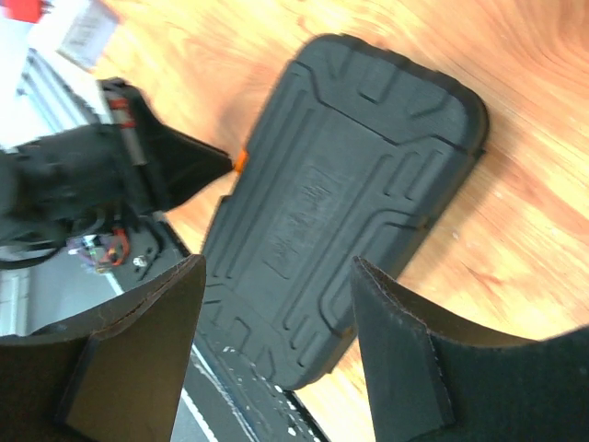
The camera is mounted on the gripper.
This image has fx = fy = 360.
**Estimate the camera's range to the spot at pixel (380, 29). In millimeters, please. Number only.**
279

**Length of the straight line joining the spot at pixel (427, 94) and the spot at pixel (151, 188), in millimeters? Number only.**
207

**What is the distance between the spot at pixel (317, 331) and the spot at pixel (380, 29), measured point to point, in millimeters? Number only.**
234

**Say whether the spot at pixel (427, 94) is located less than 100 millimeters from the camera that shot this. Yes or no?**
No

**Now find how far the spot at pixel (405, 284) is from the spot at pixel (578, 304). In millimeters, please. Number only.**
109

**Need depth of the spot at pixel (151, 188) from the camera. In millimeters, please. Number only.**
279

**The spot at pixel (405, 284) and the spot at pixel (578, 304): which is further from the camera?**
spot at pixel (405, 284)

